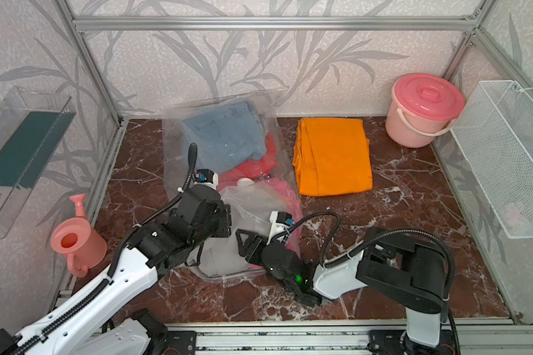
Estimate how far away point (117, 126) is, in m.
1.249
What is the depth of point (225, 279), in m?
0.855
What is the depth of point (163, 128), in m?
1.178
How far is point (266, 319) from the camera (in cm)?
79.8
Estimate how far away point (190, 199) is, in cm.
56.7
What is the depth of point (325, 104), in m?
1.238
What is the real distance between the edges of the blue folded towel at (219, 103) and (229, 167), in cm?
24.3
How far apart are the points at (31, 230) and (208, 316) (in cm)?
50.2
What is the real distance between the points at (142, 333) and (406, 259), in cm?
50.7
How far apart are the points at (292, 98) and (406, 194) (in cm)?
51.2
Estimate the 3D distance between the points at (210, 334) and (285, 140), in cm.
64.1
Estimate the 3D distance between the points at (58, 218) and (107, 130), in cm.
39.9
